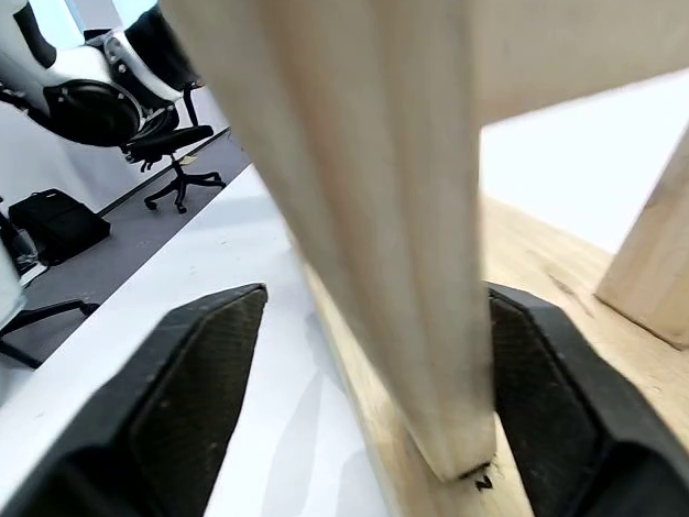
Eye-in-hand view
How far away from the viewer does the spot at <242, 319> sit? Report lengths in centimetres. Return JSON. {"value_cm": 8.6}
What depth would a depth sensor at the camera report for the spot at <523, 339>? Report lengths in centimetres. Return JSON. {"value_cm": 6.3}
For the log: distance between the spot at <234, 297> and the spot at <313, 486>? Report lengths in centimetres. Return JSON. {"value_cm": 8.8}
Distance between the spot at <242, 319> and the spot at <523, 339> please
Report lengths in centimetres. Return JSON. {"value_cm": 6.5}
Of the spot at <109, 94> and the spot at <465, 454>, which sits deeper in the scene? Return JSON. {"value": "spot at <109, 94>"}
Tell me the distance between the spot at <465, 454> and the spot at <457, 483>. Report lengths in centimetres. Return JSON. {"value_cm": 1.4}
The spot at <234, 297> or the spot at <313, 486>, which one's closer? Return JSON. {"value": "spot at <234, 297>"}
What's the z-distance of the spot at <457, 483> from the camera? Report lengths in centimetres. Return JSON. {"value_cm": 9.4}
